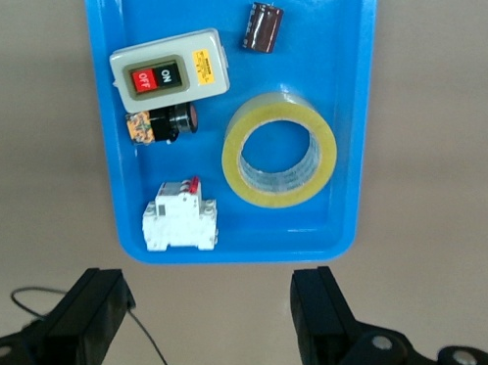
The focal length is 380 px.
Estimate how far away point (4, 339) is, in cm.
10.1
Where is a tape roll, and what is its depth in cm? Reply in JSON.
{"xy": [291, 187], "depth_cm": 39.0}
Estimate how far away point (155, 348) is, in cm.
51.8
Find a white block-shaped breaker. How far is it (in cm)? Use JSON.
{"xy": [180, 219], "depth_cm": 40.6}
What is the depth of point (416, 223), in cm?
45.0
